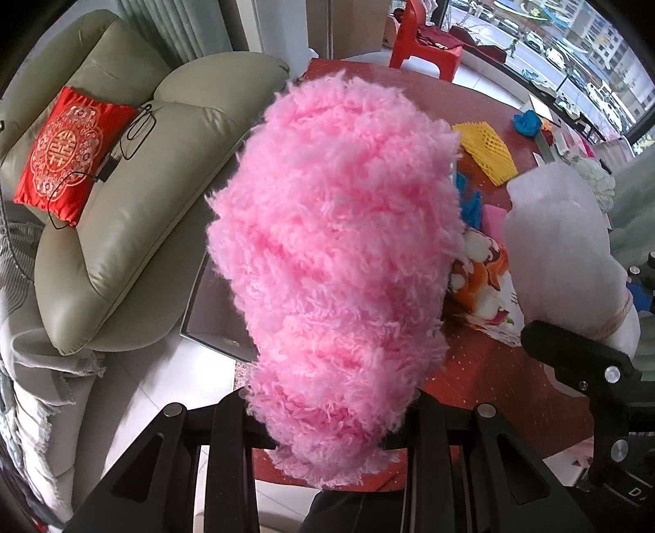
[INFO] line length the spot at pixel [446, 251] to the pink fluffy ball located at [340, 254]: 0.031 m.
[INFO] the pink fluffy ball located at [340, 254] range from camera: 0.059 m.
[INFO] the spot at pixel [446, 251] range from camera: 0.066 m.
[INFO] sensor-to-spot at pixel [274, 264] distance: 0.062 m.
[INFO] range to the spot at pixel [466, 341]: 0.266 m.
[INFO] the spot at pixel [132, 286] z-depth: 0.498 m.
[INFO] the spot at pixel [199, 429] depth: 0.064 m.
